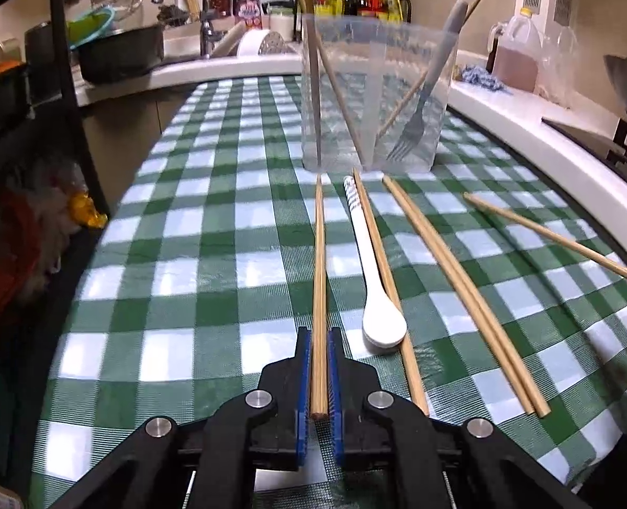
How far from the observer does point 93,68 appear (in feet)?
1.602

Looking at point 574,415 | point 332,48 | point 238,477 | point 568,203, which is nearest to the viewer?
point 238,477

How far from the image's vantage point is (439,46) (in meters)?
0.232

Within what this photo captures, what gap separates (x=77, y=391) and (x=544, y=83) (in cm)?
106.4

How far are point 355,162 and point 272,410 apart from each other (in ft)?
0.887

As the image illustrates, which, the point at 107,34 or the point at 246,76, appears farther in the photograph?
the point at 107,34

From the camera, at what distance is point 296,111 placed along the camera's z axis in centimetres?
45.9

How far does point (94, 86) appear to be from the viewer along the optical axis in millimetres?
552

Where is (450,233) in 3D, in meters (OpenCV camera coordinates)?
(0.110, -0.017, 0.243)

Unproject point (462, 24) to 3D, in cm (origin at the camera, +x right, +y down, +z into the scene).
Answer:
(13.5, -21.1, 21.6)

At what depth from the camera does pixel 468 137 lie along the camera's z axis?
42.3 centimetres

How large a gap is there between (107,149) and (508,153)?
2.877 feet

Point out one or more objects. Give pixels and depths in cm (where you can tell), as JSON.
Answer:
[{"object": "clear tub", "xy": [374, 93]}, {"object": "chopstick", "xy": [318, 276], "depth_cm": 19.7}, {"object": "white spoon", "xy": [374, 276], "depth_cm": 19.7}, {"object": "tablecloth", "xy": [193, 250], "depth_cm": 21.8}]

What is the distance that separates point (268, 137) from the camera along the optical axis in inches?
14.82

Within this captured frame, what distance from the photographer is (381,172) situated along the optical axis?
31.3 centimetres

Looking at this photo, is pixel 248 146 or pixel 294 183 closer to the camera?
pixel 294 183

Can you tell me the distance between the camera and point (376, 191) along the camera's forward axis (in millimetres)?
284

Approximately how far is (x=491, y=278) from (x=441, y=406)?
0.111m
